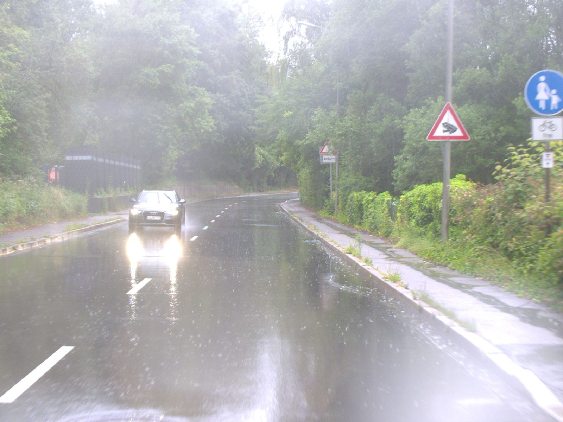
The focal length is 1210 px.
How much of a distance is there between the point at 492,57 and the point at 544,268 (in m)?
22.7

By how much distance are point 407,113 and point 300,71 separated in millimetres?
28180

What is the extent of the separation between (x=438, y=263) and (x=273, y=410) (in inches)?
602

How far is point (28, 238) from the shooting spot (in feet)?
106

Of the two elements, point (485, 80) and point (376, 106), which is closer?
point (485, 80)

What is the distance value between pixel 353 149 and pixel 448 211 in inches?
1007

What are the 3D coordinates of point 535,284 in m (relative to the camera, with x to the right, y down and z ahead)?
(3.46, 1.00, 16.45)

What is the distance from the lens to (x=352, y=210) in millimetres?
51276

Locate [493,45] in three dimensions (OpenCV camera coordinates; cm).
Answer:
(714, -551, 4059)

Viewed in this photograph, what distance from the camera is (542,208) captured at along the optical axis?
16.5m

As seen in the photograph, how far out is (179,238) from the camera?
143ft

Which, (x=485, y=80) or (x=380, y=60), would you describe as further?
(x=380, y=60)

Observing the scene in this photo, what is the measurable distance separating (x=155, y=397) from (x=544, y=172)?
11279mm

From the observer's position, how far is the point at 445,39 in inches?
1731

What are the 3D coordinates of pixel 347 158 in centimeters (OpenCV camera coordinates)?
(291, -232, 5300)

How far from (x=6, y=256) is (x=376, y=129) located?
75.1ft

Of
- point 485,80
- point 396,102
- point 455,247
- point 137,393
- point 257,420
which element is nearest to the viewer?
point 257,420

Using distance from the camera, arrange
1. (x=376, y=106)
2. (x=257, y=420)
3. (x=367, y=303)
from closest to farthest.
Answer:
(x=257, y=420) < (x=376, y=106) < (x=367, y=303)

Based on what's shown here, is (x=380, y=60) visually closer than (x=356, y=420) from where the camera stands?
No

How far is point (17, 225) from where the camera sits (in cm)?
3421

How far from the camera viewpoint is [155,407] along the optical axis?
849 centimetres

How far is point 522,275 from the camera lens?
1752 cm

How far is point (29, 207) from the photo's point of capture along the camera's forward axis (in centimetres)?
3866
